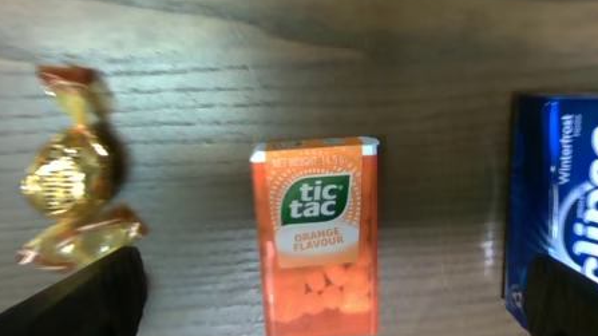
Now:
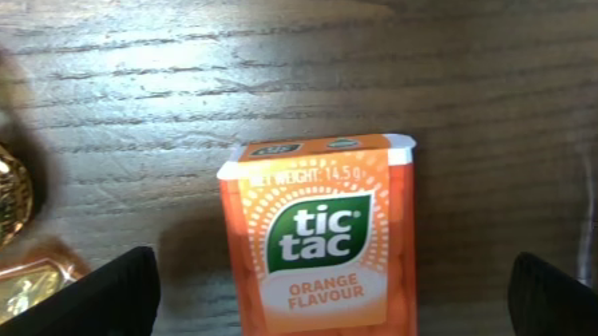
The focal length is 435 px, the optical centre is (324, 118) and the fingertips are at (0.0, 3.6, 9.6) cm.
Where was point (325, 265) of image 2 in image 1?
[319, 221]
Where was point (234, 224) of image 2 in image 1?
[260, 192]
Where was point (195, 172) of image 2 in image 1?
[229, 160]
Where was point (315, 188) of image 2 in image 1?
[314, 169]
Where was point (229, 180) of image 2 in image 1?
[258, 162]
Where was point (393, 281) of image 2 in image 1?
[363, 235]
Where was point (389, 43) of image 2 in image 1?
[364, 76]
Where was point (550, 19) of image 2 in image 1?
[468, 64]
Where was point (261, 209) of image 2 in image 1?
[278, 182]
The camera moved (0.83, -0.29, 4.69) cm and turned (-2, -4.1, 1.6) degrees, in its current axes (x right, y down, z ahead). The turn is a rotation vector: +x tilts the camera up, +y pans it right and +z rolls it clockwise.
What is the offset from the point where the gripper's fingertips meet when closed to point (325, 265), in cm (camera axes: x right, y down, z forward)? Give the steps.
In image 1: (319, 221)
Lens distortion: small
Corrected for the turn = (319, 221) rotated by (2, 4.1, -1.6) degrees = (353, 205)
Disparity in y = 205 - 265 = -60 px
Pixels from centre = 205 - 118 = 87 px
Depth = (focal length × move down - pixels from centre × move ahead) / disparity = (435 × (-0.29) - 87 × 4.69) / (-60) = (-126.15 - 408.03) / (-60) = -534.18 / (-60) = 8.9 cm
Right of the camera = (x - centre x) × depth / focal length = (325 - 324) × 8.9 / 435 = 0.0 cm
Down from the camera = (y - centre y) × depth / focal length = (265 - 118) × 8.9 / 435 = 3.0 cm
From the fingertips = (right, down, depth) - fingertips = (0.0, 3.0, 8.9) - (0.0, 3.6, 9.6) = (0.0, -0.6, -0.7) cm
Between the fingers? yes
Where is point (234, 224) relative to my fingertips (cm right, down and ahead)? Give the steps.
In image 1: (260, 192)
Lens distortion: small
Corrected for the turn = (260, 192) rotated by (2, 4.1, -1.6) degrees = (294, 177)
Disparity in x = 294 - 234 = 60 px
Pixels from centre = 294 - 324 = -30 px
Depth = (focal length × move right - pixels from centre × move ahead) / disparity = (435 × 0.83 - (-30) × 4.69) / 60 = (361.05 - (-140.7)) / 60 = 501.75 / 60 = 8.4 cm
Right of the camera = (x - centre x) × depth / focal length = (234 - 324) × 8.4 / 435 = -1.7 cm
Down from the camera = (y - centre y) × depth / focal length = (224 - 118) × 8.4 / 435 = 2.0 cm
From the fingertips = (right, down, depth) - fingertips = (-1.7, 2.0, 8.4) - (0.0, 3.6, 9.6) = (-1.7, -1.6, -1.2) cm
Between the fingers? no
